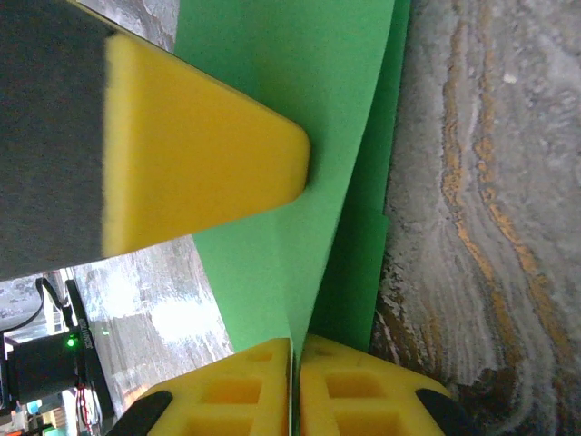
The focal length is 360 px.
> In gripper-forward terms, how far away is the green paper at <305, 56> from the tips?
0.020 meters
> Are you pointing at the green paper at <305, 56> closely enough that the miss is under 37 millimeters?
no
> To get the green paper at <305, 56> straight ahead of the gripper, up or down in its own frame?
up
